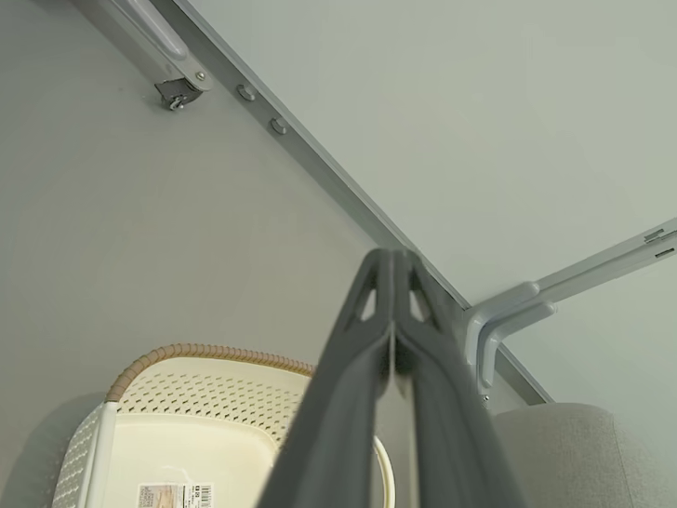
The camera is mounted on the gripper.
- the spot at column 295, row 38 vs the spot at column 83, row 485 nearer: the spot at column 83, row 485
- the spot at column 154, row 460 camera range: 50.2 cm
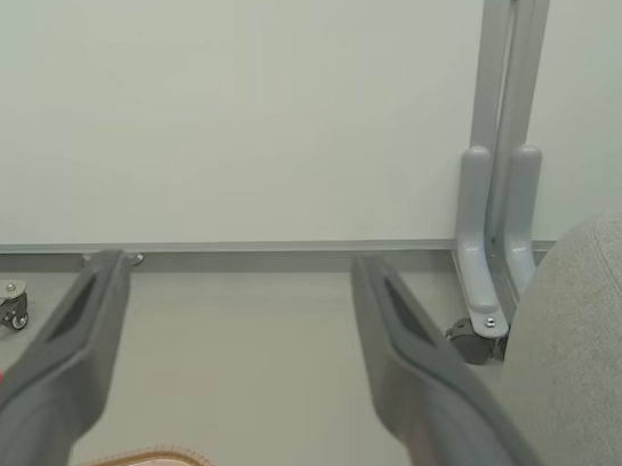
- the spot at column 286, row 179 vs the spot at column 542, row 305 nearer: the spot at column 542, row 305
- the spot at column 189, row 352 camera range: 83.9 cm
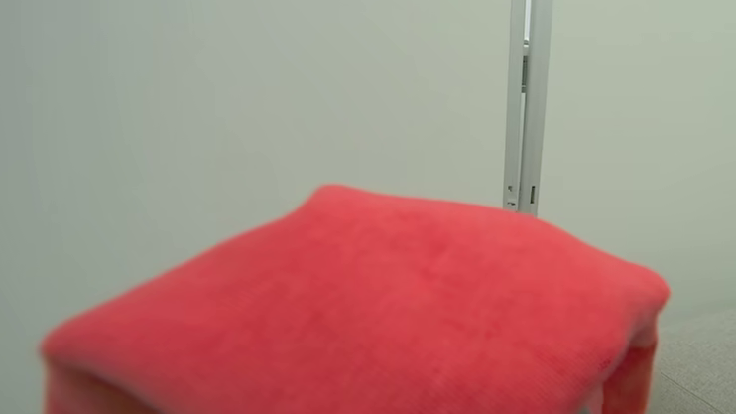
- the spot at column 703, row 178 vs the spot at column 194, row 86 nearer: the spot at column 194, row 86
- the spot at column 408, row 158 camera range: 82.7 cm
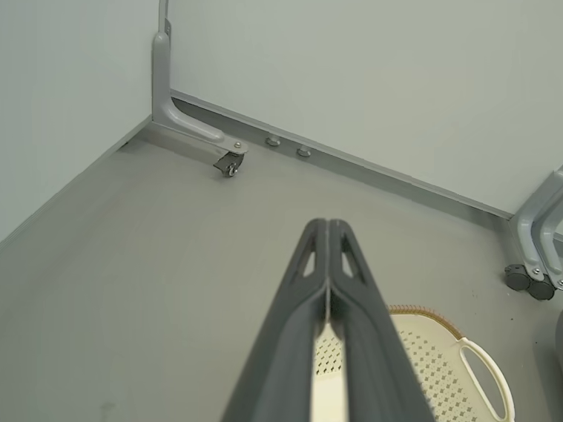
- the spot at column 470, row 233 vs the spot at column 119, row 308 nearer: the spot at column 119, row 308
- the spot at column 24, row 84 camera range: 44.1 cm
